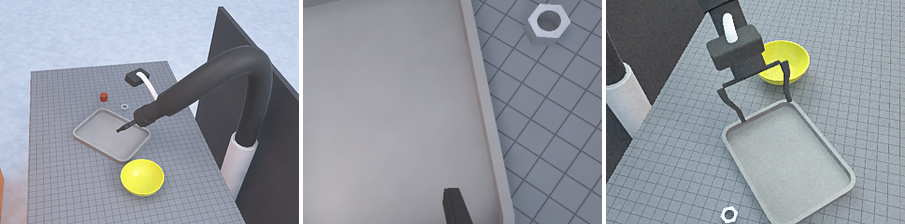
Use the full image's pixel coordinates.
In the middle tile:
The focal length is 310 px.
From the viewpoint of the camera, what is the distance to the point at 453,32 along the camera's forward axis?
0.833ft

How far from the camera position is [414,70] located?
24.5 cm

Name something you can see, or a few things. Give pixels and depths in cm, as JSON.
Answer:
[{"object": "tray", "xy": [379, 124], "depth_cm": 23.4}, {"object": "nut", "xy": [551, 16], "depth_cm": 25.5}]

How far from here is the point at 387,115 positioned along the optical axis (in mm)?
236

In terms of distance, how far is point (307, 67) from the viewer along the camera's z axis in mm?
242

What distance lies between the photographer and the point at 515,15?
0.860ft
